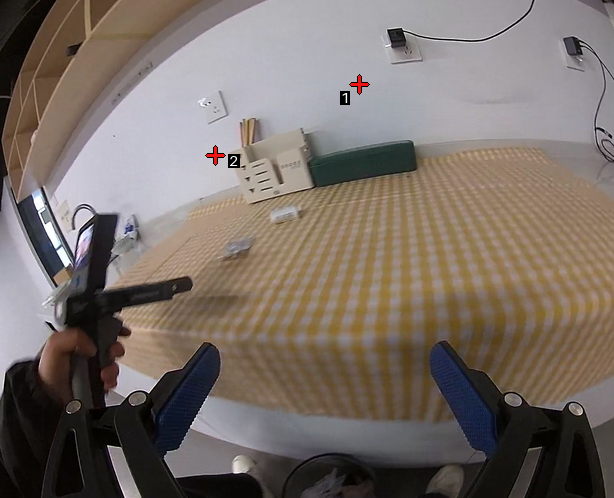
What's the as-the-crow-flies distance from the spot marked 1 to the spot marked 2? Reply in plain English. I'd say 51.2 cm.
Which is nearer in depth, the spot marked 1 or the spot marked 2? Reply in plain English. The spot marked 1, it seems.
